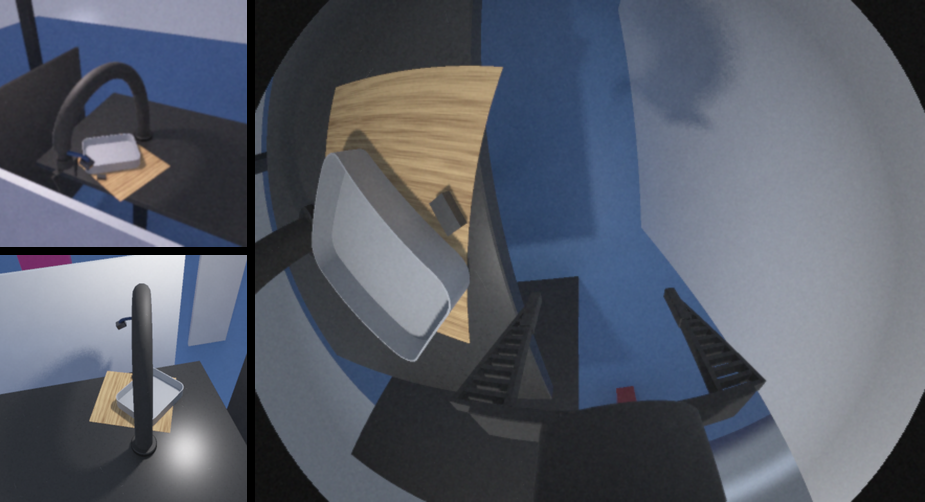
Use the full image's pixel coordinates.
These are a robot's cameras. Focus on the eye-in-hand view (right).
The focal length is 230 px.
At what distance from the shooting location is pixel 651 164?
0.760 meters

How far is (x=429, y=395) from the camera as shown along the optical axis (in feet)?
1.601

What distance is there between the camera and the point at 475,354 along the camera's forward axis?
0.847 feet

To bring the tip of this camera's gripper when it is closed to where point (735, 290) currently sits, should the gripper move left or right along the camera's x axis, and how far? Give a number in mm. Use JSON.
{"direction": "right", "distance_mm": 255}

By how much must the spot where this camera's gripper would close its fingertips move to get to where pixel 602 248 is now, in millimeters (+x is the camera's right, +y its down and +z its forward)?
(50, -41, 955)

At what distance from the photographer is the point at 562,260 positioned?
1.114 meters

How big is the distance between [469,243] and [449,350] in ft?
0.602

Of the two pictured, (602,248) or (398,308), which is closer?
(398,308)

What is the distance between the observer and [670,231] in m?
0.672

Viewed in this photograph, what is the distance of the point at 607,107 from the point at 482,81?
0.862 meters

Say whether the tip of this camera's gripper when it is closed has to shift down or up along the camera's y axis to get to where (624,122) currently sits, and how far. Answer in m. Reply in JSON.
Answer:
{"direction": "up", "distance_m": 0.587}

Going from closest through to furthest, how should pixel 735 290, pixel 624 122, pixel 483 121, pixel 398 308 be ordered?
pixel 483 121 → pixel 398 308 → pixel 735 290 → pixel 624 122

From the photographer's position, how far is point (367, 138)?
5.47 inches

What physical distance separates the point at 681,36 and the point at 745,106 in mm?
274

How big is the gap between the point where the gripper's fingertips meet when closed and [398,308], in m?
0.289

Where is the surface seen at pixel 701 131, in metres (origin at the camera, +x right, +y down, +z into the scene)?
(0.229, -0.246, 0.379)

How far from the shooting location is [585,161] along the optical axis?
93.1cm

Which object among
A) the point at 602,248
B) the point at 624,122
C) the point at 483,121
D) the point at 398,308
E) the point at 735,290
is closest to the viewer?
the point at 483,121

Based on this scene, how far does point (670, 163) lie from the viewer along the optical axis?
1.919 feet

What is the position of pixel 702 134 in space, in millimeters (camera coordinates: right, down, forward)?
(230, -238, 378)

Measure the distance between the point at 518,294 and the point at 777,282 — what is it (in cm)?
34.2

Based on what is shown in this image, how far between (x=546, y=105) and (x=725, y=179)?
0.819 meters

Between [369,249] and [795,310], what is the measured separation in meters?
0.547

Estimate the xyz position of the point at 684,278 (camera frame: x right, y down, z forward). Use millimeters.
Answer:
(265, 75, 589)

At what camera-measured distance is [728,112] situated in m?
0.275

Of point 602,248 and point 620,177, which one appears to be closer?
point 620,177

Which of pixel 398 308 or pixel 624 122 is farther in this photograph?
pixel 624 122
